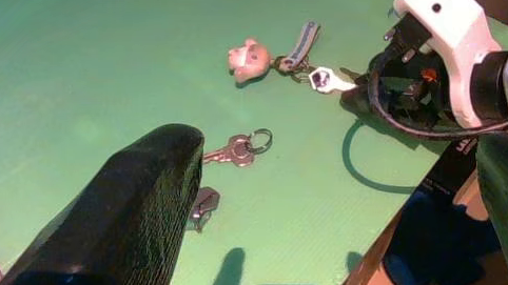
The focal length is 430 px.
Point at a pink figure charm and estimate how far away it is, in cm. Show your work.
Pixel: (250, 60)
Edges: (230, 70), (267, 49)
Apparent size = √((267 - 230)² + (70 - 49)²) = 43 px
Real size ≈ 3.7 cm
Depth = focal length × real size / apparent size = 430 × 3.7 / 43 = 37.0 cm
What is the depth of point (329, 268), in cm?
28.2
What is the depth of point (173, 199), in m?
0.081
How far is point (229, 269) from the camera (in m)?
0.276
